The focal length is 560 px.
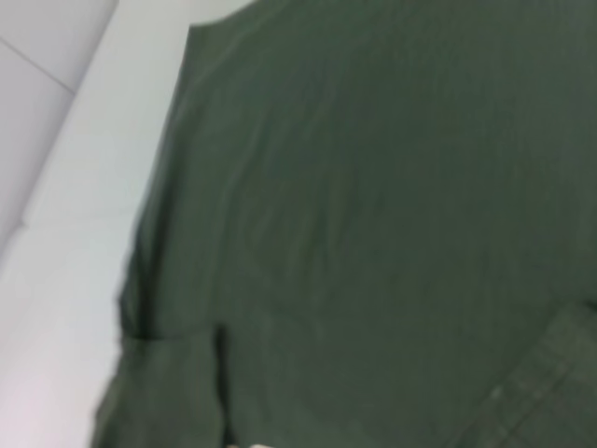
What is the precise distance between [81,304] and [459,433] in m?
0.432

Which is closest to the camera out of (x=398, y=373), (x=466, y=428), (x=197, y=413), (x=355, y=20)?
(x=466, y=428)

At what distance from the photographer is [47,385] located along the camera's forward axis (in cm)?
56.6

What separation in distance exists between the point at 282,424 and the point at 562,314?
18.5 cm

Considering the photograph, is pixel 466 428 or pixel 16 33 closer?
pixel 466 428

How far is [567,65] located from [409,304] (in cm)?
18.0

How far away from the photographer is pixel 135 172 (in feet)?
2.128

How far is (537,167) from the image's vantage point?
33.8cm

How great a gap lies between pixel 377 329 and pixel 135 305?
0.249 m

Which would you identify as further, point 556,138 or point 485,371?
point 556,138

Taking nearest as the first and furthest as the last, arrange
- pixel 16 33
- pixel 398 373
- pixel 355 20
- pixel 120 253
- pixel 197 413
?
pixel 398 373, pixel 197 413, pixel 355 20, pixel 120 253, pixel 16 33

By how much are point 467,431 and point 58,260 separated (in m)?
0.535

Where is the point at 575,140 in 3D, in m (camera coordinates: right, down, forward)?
(0.157, -0.050, 0.331)

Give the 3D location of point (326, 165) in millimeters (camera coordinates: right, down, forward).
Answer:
(17, -49, 452)

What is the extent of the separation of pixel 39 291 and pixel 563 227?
57.7 cm

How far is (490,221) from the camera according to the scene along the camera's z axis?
0.341 m

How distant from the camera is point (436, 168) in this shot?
384 millimetres

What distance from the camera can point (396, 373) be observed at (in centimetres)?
33.3

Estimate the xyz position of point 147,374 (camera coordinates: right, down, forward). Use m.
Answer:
(-0.128, 0.122, 0.466)

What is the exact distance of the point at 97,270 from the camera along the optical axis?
604 mm

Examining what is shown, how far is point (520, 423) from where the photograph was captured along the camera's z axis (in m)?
0.280

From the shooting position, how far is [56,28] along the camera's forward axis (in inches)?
34.21

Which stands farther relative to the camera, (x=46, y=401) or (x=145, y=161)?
(x=145, y=161)
